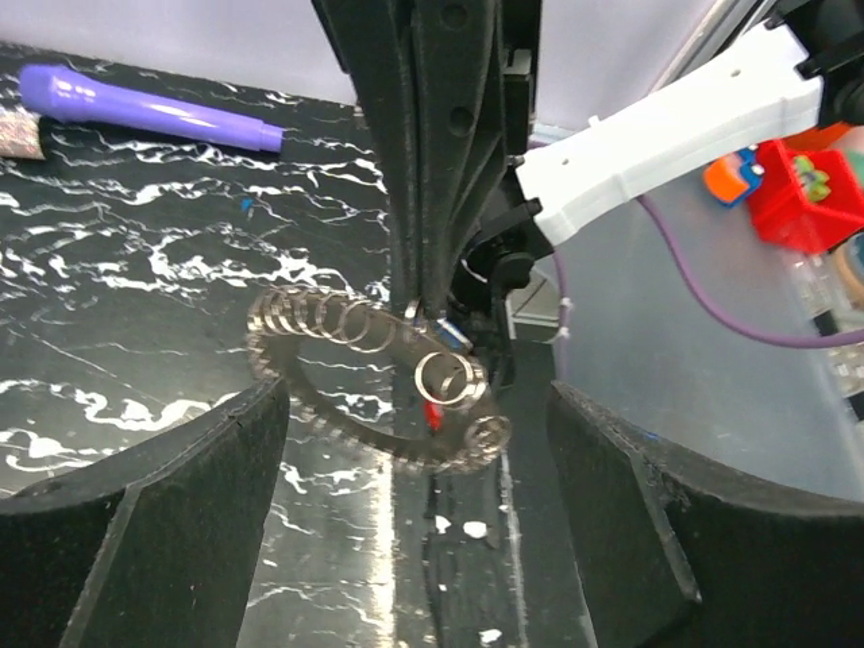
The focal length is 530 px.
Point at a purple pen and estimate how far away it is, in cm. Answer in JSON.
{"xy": [58, 93], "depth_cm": 47.7}
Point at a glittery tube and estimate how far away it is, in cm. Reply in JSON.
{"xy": [24, 134], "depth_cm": 45.7}
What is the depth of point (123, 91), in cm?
50.2
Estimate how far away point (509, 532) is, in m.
0.432
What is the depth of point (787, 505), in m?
0.062
